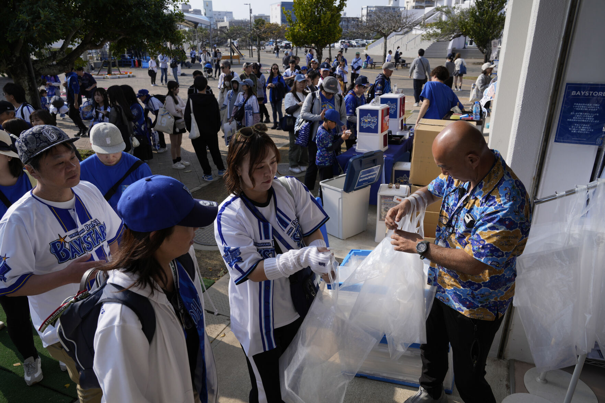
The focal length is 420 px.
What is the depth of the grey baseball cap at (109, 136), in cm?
244.9
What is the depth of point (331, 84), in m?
5.129
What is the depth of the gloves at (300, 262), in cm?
163.0
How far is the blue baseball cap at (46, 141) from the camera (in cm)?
169.0
